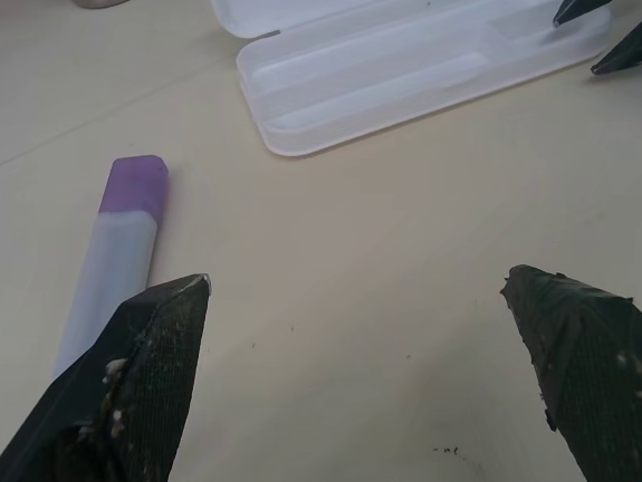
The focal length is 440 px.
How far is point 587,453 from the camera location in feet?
0.235

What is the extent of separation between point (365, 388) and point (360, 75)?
0.613 ft

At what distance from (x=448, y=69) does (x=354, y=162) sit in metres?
0.087

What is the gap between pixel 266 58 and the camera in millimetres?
285

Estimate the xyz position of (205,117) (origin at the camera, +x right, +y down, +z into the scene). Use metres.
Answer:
(-0.068, -0.073, 0.262)

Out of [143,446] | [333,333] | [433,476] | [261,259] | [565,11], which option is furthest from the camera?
[565,11]

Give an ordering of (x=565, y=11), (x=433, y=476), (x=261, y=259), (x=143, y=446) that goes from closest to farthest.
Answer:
1. (x=143, y=446)
2. (x=433, y=476)
3. (x=261, y=259)
4. (x=565, y=11)

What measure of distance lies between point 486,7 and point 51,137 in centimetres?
29.2

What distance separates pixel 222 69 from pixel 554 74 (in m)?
0.198

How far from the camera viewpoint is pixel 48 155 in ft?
0.881

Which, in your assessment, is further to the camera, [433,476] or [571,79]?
[571,79]

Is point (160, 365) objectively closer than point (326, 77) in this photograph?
Yes

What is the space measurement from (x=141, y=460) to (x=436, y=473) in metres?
0.095

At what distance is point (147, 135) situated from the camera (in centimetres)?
26.2

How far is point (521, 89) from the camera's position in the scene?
0.754ft

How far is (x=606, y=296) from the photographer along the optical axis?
0.247 ft

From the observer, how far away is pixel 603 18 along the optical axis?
23.7cm

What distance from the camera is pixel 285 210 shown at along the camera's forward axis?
0.210m

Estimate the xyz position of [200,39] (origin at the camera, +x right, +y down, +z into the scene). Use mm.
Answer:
(-86, -145, 316)

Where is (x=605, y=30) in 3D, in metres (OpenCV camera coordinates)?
(0.152, -0.113, 0.233)

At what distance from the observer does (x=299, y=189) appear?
217 millimetres

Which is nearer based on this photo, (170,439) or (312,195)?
(170,439)

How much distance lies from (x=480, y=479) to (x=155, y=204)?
175mm
